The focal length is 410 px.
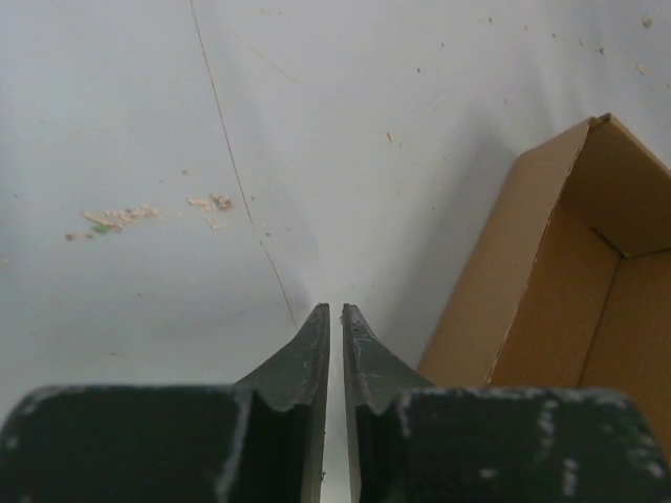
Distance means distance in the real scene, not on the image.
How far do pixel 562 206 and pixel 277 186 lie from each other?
158 millimetres

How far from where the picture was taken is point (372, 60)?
0.200 metres

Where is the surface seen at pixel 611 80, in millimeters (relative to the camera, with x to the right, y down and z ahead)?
(179, -117, 263)

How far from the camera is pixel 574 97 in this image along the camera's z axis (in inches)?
9.77

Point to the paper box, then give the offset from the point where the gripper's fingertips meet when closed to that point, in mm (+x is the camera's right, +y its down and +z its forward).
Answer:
(566, 262), offset (127, -15, 71)

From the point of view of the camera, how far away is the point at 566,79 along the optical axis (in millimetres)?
248

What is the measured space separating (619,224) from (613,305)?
4.4 centimetres

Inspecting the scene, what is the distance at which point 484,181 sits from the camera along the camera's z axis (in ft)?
0.704

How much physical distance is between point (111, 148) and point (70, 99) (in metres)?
0.023

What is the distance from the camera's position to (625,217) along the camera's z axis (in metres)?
0.210

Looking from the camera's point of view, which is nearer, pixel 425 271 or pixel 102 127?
pixel 102 127

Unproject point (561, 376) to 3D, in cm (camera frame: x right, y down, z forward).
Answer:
(11.5, 6.0, 20.8)

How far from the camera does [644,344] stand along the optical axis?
7.90 inches

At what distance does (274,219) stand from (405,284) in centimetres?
6.7

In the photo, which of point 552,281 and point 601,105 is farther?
point 601,105

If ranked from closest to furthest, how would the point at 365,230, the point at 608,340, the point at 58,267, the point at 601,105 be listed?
the point at 58,267
the point at 365,230
the point at 608,340
the point at 601,105

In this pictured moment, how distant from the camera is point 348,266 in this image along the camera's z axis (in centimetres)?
18.1

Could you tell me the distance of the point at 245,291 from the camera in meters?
0.163
